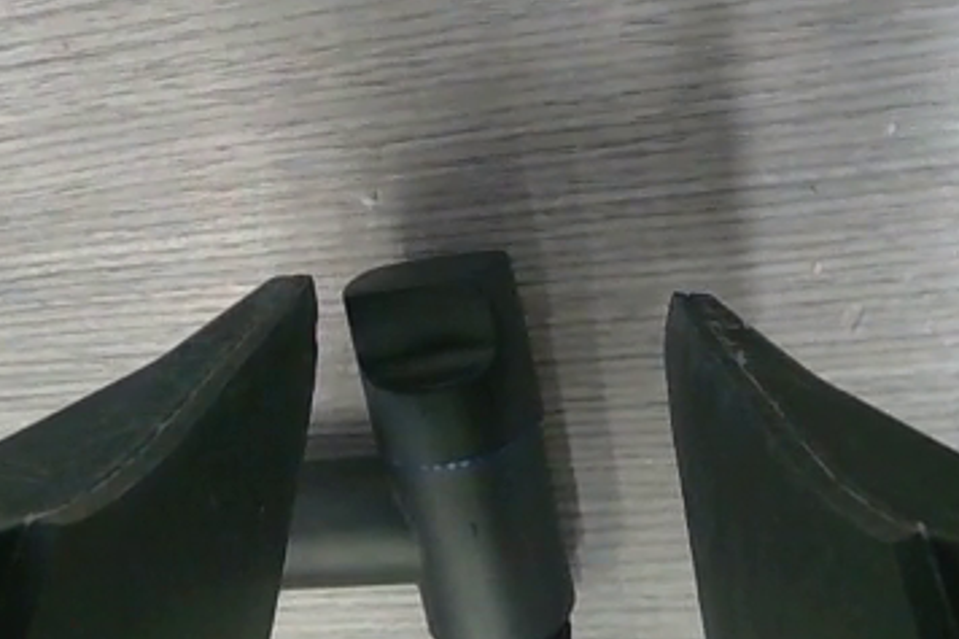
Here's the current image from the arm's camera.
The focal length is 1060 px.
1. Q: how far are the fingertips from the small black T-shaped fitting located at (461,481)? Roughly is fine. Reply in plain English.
Straight-line range from the fingertips to the small black T-shaped fitting located at (461,481): 2 centimetres.
